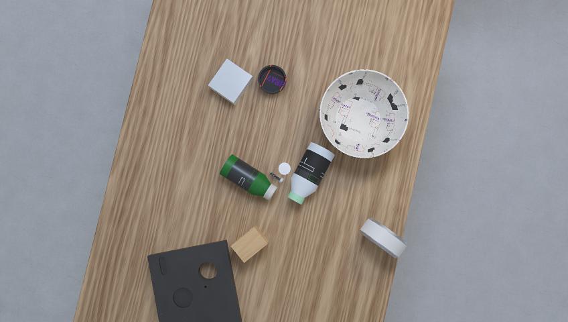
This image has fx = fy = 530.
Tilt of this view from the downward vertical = 3°
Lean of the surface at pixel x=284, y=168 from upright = 90°
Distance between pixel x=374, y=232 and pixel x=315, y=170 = 15.4 cm
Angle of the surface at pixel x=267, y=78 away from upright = 90°
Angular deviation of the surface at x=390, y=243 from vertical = 78°
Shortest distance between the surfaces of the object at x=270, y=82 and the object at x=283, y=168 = 13.3 cm
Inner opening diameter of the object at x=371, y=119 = 15.4 cm
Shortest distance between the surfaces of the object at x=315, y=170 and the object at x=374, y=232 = 10.8 cm
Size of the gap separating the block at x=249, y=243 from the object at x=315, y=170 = 8.1 cm
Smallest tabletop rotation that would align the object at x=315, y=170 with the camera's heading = 31°
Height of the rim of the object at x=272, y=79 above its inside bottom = 1.8 cm
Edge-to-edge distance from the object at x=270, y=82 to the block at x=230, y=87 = 1.0 cm
